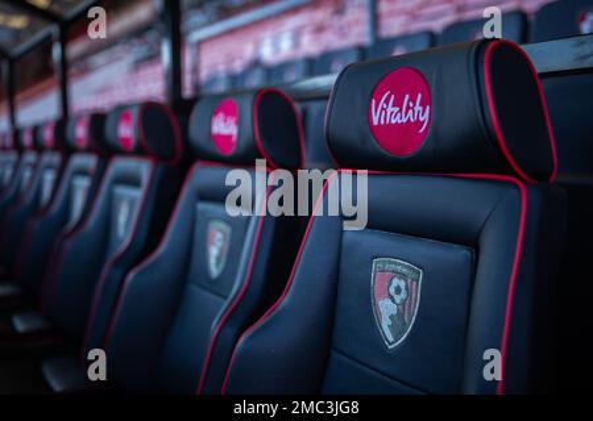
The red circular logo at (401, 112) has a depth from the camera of 92.7 centimeters.
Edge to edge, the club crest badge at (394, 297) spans 6.2 centimeters.
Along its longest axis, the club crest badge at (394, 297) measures 11.4 centimeters.
